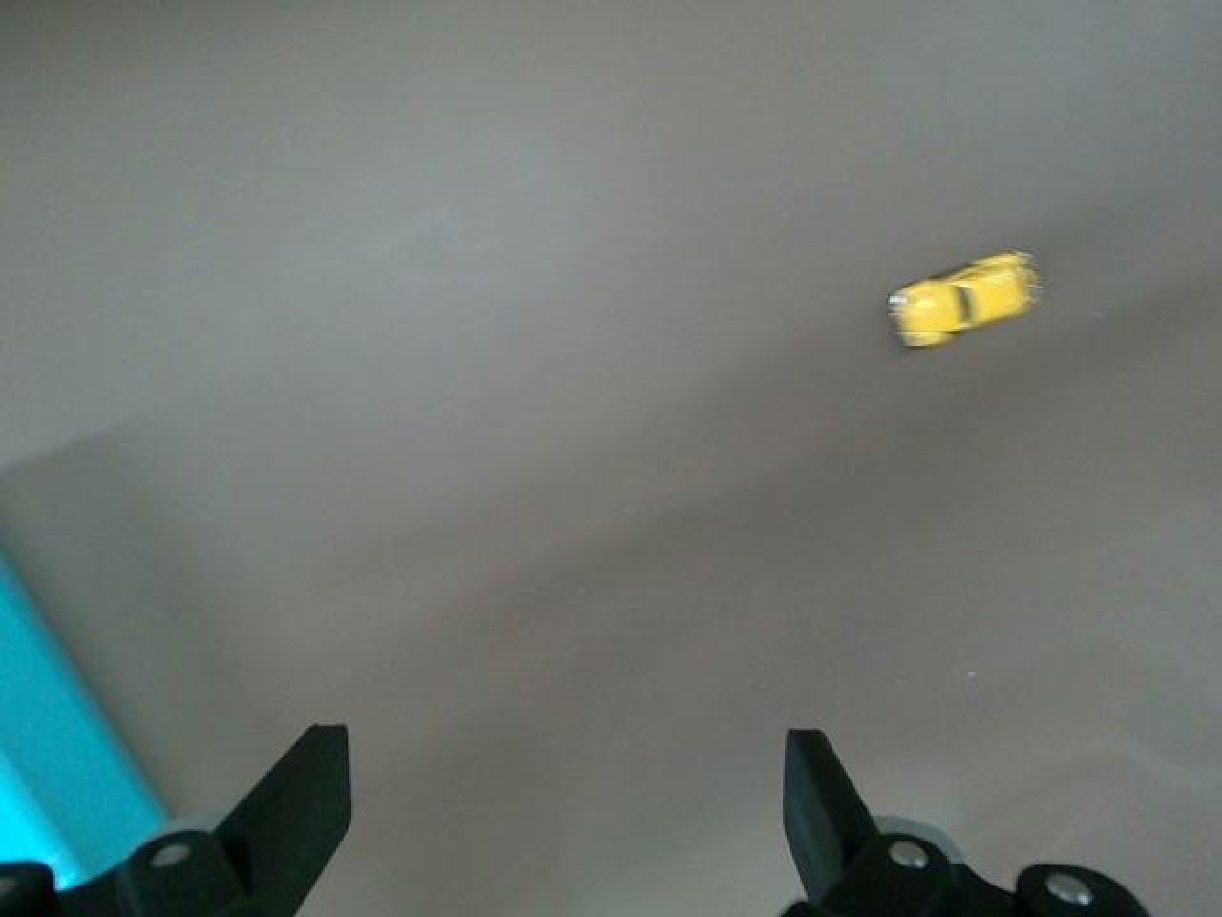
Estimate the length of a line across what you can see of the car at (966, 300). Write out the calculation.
True span ≈ 4.5 cm
Opposite edges: (955, 269), (976, 326)
Apparent span = √((976 - 955)² + (326 - 269)²) = 61 px
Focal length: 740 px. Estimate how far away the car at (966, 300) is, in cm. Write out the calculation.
Distance = focal length · true span / apparent span = 740 · 4.5 / 61 = 54.6 cm
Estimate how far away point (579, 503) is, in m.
0.56
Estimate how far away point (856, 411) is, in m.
0.57
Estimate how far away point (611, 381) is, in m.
0.54
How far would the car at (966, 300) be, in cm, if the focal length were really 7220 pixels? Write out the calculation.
Distance = focal length · true span / apparent span = 7220 · 4.5 / 61 = 532.6 cm
